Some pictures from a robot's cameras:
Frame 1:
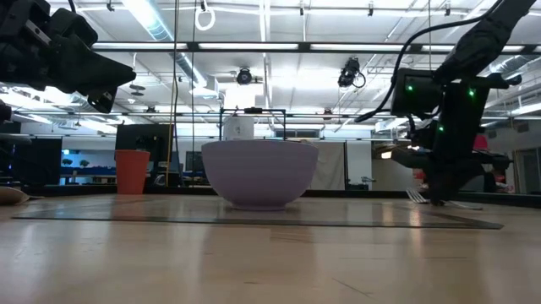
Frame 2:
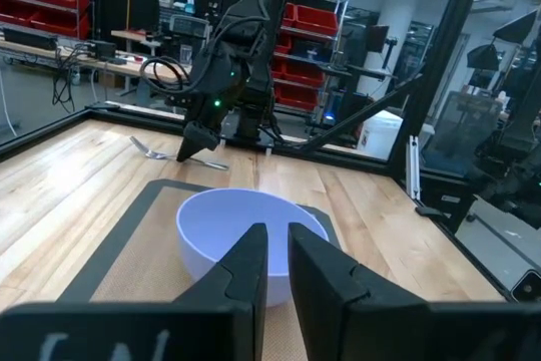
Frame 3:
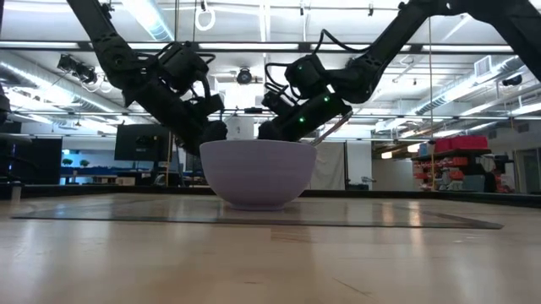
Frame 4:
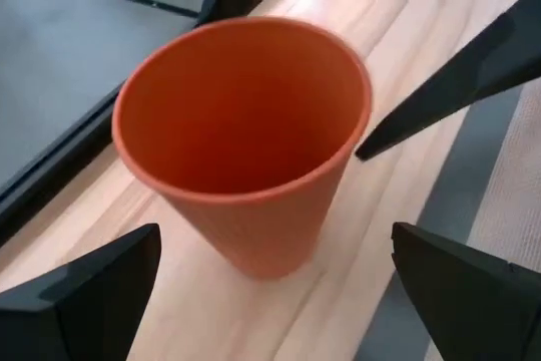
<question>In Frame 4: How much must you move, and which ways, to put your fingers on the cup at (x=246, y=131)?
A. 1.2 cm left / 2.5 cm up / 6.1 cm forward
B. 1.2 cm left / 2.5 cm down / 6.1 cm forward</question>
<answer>A. 1.2 cm left / 2.5 cm up / 6.1 cm forward</answer>
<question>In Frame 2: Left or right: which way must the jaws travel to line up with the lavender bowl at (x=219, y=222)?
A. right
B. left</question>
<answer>B. left</answer>
